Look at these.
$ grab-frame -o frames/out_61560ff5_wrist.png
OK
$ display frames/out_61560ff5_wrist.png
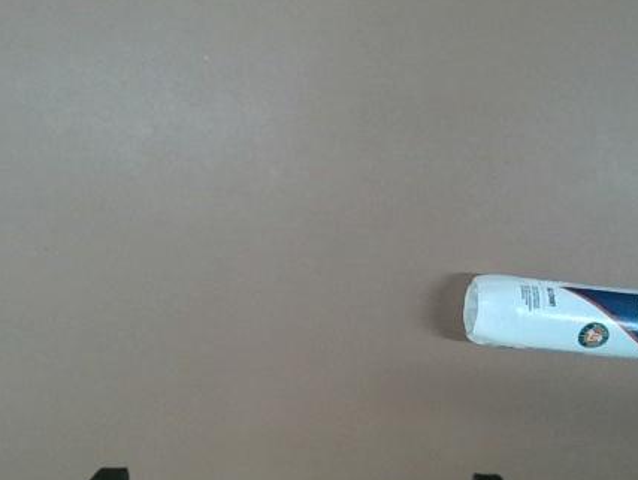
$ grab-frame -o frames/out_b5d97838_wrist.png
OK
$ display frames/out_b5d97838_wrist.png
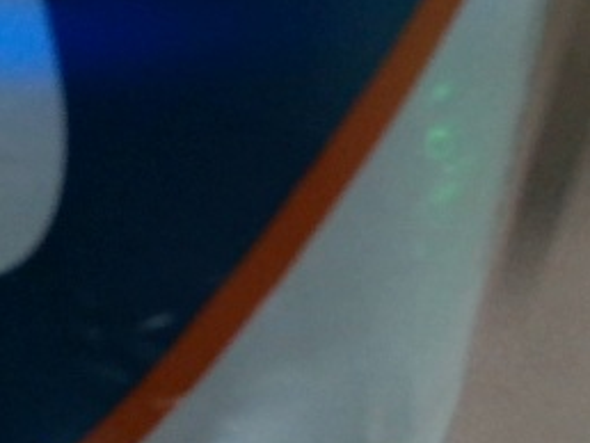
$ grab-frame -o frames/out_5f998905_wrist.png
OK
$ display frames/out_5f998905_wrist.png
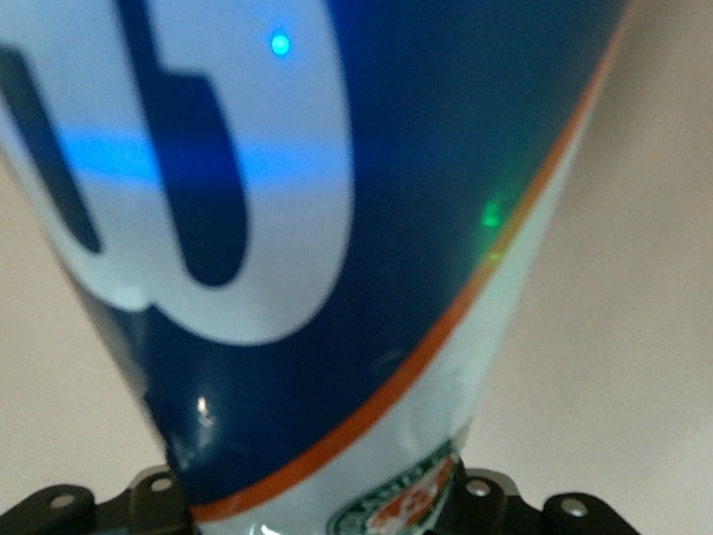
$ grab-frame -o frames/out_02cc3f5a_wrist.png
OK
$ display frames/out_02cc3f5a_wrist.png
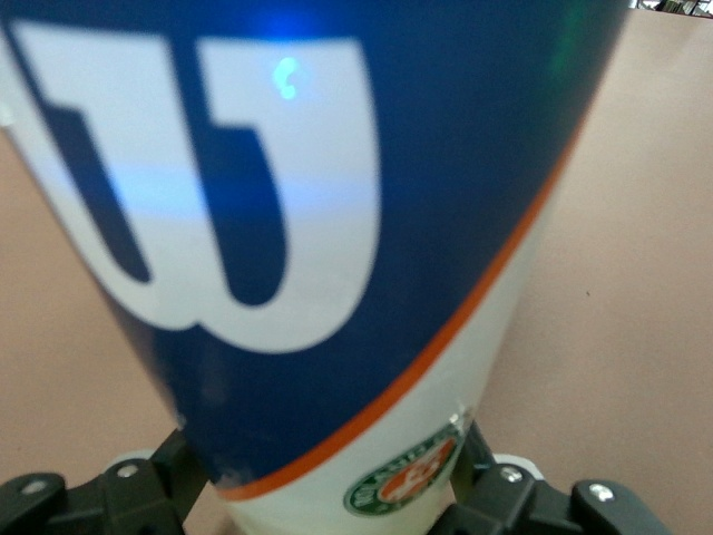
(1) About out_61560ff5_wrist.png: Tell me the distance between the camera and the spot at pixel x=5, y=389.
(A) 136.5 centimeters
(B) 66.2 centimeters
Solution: (B)
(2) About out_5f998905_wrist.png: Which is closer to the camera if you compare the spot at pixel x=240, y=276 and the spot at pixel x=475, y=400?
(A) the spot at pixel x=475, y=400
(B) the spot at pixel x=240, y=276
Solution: (B)
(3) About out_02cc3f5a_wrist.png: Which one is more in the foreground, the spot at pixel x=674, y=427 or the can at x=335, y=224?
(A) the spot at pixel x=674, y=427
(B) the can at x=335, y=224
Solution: (B)
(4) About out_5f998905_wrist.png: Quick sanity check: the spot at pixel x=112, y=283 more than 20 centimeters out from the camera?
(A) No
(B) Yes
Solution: (A)
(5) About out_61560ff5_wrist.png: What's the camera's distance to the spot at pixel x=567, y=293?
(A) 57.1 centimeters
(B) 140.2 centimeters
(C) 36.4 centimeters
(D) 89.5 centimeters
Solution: (A)
